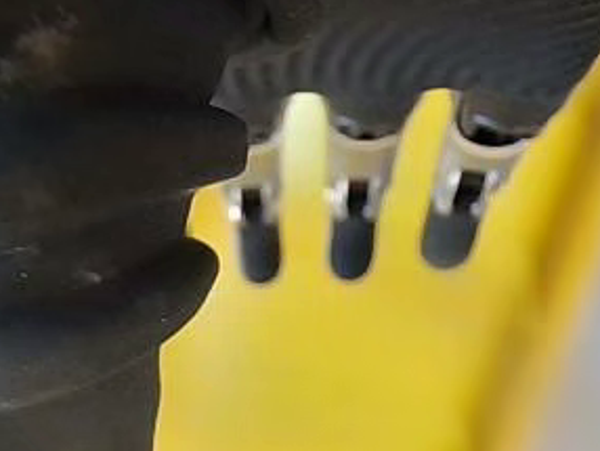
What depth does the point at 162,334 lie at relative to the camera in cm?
6.1

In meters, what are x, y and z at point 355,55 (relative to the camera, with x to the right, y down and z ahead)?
(0.007, -0.020, 0.085)

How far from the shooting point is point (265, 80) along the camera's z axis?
0.291 ft

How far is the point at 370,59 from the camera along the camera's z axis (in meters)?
0.086

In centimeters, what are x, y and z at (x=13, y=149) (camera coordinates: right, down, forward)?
(-2.1, -0.5, 4.7)

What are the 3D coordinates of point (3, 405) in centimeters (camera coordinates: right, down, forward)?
(-2.5, 1.5, 5.0)

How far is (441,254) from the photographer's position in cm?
18.8

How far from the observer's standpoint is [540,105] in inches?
4.27

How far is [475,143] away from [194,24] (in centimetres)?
9.5

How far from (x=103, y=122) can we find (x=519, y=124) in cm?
9.2

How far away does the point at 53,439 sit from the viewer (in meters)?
0.056

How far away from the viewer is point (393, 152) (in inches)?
6.25

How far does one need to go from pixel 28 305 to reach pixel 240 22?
0.104 feet

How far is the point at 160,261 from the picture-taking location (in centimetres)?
6.3

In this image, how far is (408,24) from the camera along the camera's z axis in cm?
7.9
